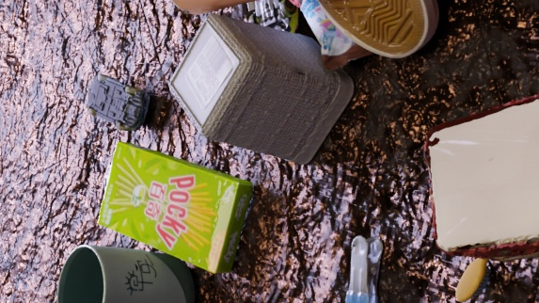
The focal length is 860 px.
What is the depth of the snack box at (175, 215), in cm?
81.4
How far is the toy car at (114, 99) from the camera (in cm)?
95.1
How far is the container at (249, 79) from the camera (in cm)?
71.5
